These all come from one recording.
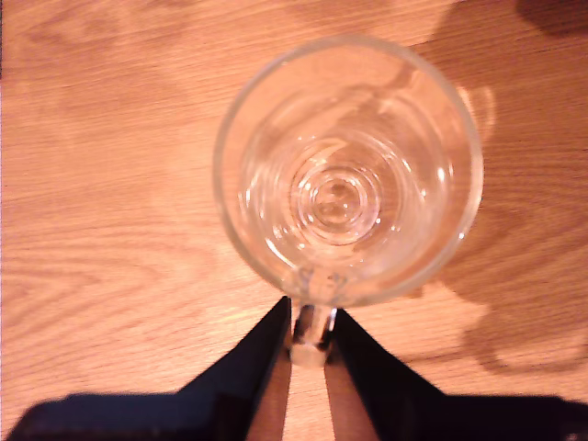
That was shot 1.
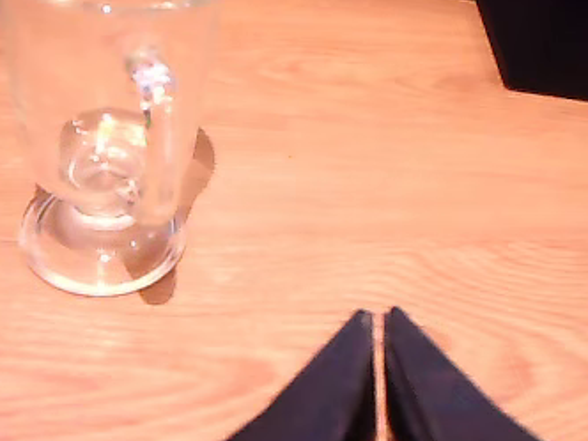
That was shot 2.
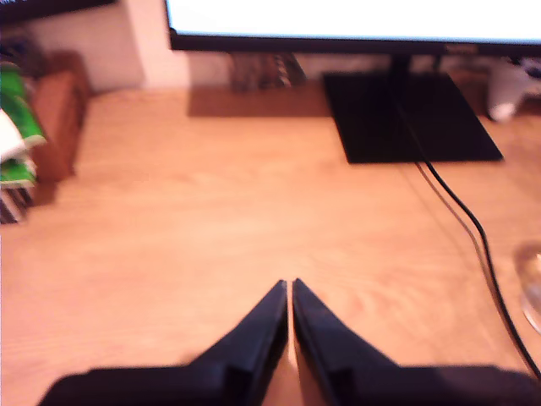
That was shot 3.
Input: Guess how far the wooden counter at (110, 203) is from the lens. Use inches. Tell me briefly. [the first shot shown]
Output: 9 inches from the camera.
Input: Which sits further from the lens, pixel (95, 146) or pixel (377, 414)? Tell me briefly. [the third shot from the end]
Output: Pixel (95, 146), I'd say.
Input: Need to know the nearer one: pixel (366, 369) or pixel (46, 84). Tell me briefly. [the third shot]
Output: Pixel (366, 369), it seems.
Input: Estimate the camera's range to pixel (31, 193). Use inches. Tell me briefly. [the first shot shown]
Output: Close to 10 inches.
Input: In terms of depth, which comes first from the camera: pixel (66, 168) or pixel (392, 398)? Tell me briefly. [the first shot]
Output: Looks like pixel (392, 398).
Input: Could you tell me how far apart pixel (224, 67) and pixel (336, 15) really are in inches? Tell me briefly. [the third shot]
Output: About 8 inches, straight-line.
